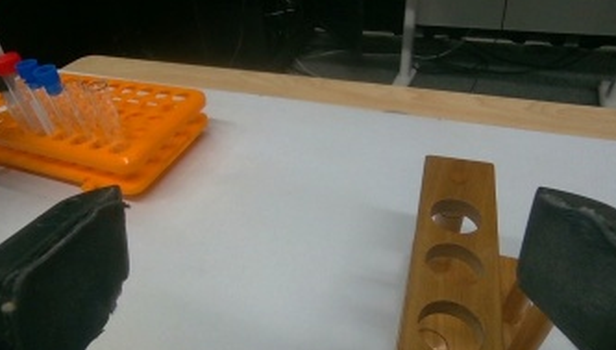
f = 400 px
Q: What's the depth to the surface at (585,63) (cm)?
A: Depth: 180.4 cm.
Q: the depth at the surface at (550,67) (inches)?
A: Maybe 70.8 in.
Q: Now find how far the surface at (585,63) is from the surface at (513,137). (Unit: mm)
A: Approximately 1795 mm.
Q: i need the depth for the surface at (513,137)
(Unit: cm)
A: Approximately 38.0 cm.
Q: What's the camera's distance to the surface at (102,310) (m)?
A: Roughly 0.074 m.
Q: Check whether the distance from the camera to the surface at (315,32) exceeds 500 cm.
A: No.
